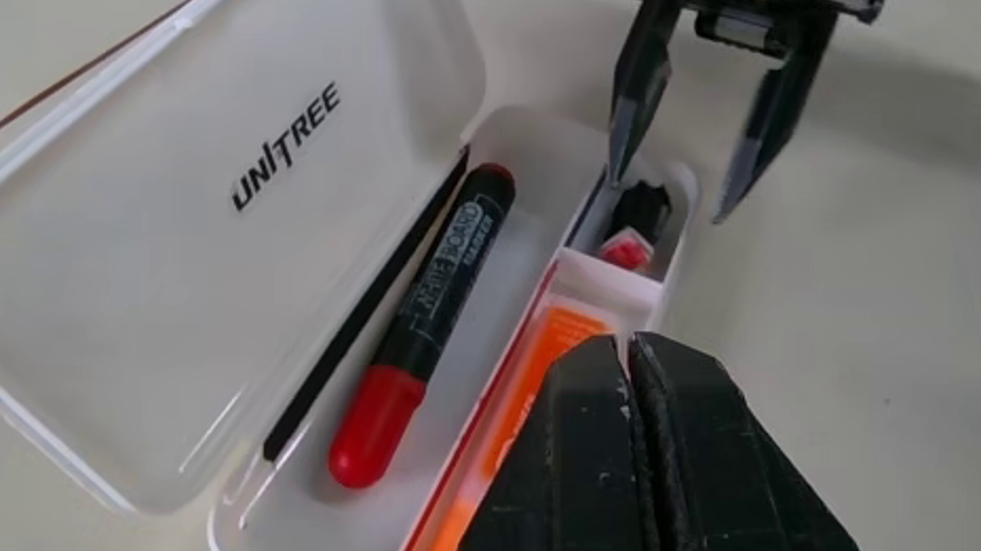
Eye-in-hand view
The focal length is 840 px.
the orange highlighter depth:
0.259m
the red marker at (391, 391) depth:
0.234m
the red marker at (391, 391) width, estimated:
0.017m
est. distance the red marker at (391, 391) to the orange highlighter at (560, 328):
0.056m
